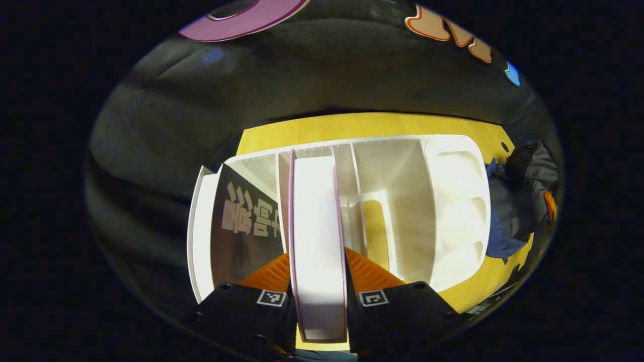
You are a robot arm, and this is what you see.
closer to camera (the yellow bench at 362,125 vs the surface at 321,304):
surface at 321,304
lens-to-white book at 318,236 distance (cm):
10
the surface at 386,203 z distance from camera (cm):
30
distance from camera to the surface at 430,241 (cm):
15
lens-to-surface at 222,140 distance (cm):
41
